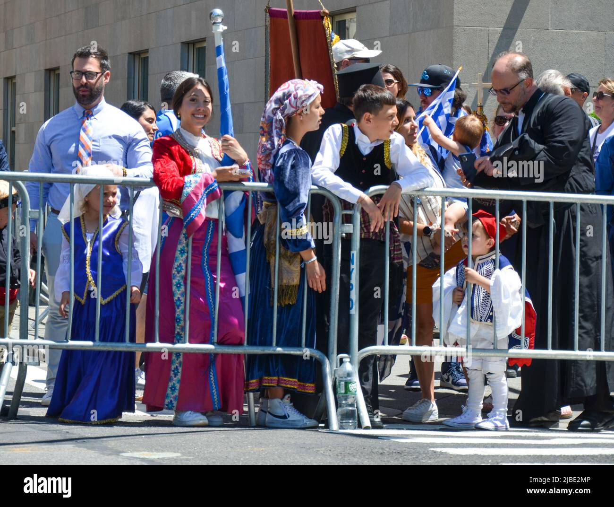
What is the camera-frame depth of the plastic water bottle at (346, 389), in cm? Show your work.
Edge pixels: (344, 357), (348, 430)
Real size parallel to the image plane ≈ 39.7 cm
Size in pixels = √((348 - 344)² + (430 - 357)²) = 73 px
Focal length ≈ 2150 px
Distance from the camera = focal length × real size / size in pixels = 2150 × 39.7 / 73 = 1169.2 cm
